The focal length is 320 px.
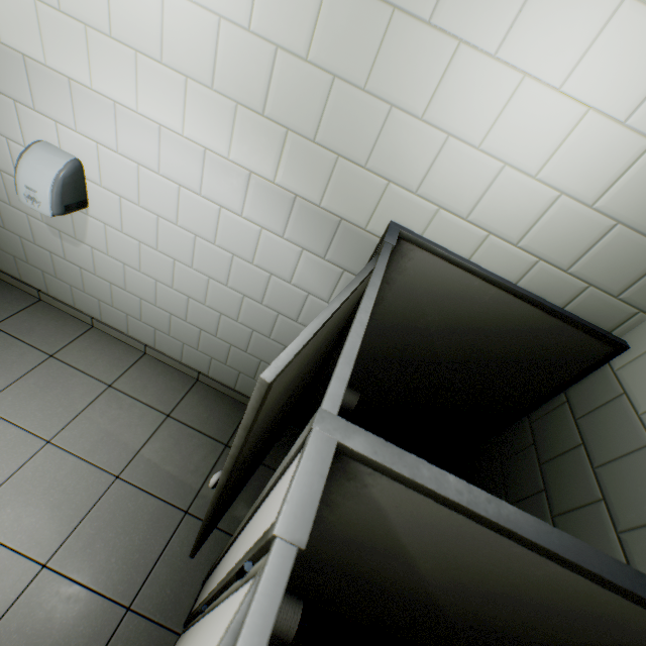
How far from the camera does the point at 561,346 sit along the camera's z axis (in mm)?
1527

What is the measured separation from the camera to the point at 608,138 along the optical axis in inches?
44.7

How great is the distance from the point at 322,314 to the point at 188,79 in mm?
1326

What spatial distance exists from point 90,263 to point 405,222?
7.29 ft

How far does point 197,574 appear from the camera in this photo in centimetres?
191

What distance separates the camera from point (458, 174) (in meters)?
1.33

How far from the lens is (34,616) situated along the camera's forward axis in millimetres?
1587

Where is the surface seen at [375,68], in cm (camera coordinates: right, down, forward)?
(20, -96, 121)

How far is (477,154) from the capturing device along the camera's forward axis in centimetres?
127

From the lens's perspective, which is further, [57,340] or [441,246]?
[57,340]

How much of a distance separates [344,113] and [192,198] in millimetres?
935

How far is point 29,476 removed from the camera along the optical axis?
6.36 ft

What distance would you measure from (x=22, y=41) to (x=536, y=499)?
10.7 feet

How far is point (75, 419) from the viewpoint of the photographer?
7.32 feet

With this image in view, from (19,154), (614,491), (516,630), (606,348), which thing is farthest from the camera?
(19,154)

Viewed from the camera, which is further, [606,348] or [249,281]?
[249,281]

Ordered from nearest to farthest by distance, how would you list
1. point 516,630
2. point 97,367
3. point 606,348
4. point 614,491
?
point 516,630
point 614,491
point 606,348
point 97,367

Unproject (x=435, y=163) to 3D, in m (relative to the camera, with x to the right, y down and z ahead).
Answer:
(0.46, -0.66, 1.33)

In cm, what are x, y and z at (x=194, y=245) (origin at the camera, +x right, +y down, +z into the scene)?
(-78, -47, 196)

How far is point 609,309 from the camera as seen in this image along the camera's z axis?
1464 millimetres

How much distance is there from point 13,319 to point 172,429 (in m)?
1.57

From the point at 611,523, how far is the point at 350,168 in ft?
5.66
